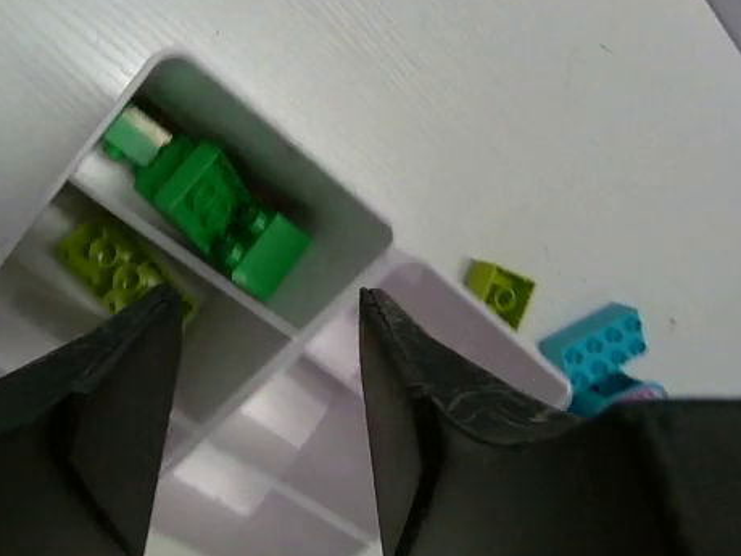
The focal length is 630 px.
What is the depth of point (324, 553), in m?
0.282
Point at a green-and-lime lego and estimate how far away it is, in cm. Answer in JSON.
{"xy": [505, 289], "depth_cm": 36.1}
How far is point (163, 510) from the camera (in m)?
0.281
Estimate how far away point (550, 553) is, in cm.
4.8
